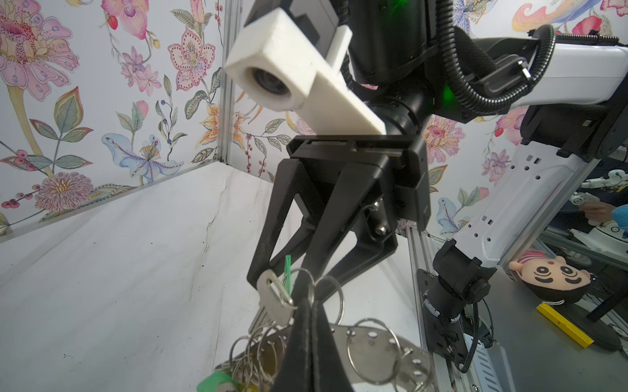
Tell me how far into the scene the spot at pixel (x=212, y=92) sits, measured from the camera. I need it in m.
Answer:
0.743m
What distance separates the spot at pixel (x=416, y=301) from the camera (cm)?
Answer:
47.3cm
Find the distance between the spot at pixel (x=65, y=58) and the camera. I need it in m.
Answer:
0.394m
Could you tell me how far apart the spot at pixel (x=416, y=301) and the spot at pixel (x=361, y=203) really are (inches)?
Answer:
18.2in
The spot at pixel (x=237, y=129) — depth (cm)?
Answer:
84.1cm
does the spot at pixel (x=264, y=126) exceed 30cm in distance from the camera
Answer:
yes
